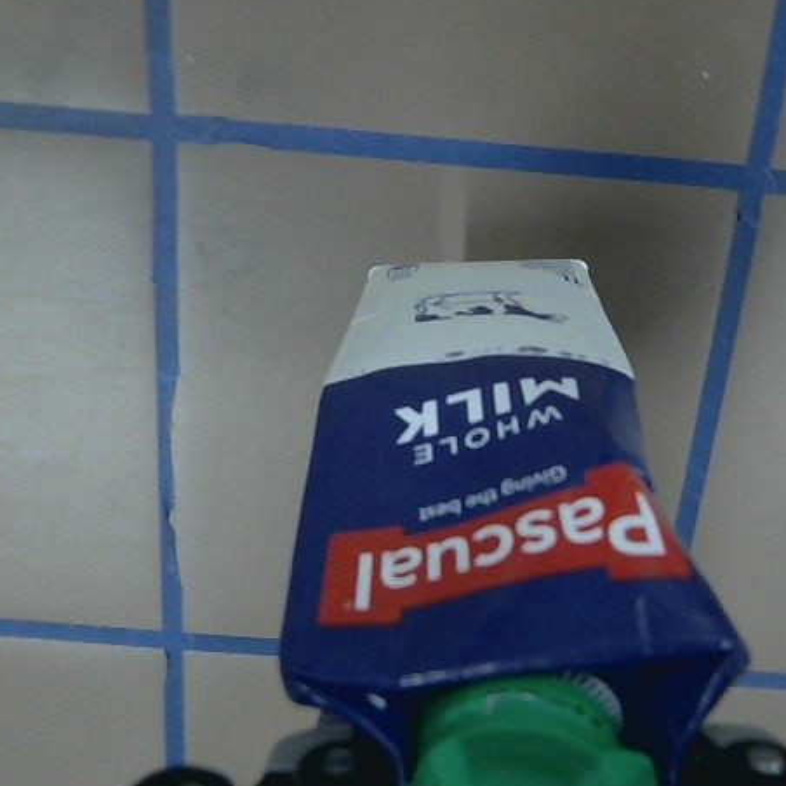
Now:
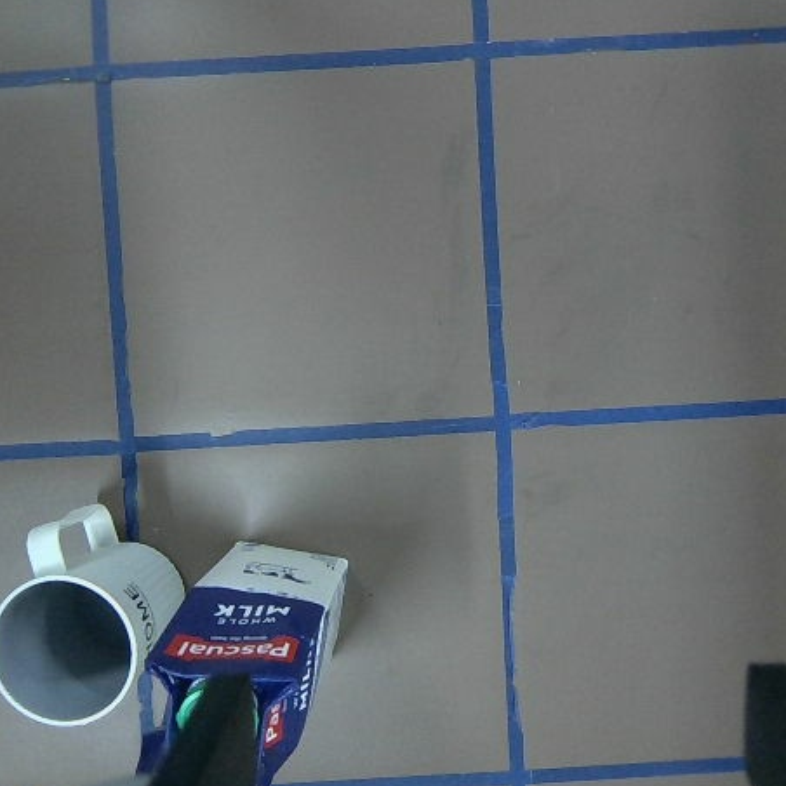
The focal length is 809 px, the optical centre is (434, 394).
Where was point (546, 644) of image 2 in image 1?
[220, 476]
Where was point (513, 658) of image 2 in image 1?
[171, 488]
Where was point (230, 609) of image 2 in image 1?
moved
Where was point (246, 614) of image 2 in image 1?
moved
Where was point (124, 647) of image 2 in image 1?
out of view
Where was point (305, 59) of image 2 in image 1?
out of view
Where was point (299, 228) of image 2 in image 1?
out of view
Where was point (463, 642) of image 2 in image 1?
[97, 457]
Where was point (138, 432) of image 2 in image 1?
out of view
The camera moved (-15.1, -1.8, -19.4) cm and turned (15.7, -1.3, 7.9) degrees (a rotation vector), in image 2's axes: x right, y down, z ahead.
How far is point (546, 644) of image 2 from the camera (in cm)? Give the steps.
Match in image 1: (220, 476)
Lens distortion: small
Corrected for the turn = (220, 476) rotated by (-15.7, 1.3, -7.9) degrees = (255, 741)
Shift in x = 255 - 546 = -291 px
Pixels from centre = 255 - 434 = -179 px
Depth = (focal length * move right - pixels from centre * move ahead) / shift = (809 * (-15.1) - (-179) * (-19.4)) / (-291) = (-12215.9 - 3472.6) / (-291) = -15688.5 / (-291) = 53.9 cm
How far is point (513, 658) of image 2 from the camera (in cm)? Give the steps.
Match in image 1: (171, 488)
Lens distortion: small
Corrected for the turn = (171, 488) rotated by (-15.7, 1.3, -7.9) degrees = (204, 762)
Shift in x = 204 - 513 = -309 px
Pixels from centre = 204 - 434 = -230 px
Depth = (focal length * move right - pixels from centre * move ahead) / shift = (809 * (-15.1) - (-230) * (-19.4)) / (-309) = (-12215.9 - 4462) / (-309) = -16677.9 / (-309) = 54.0 cm
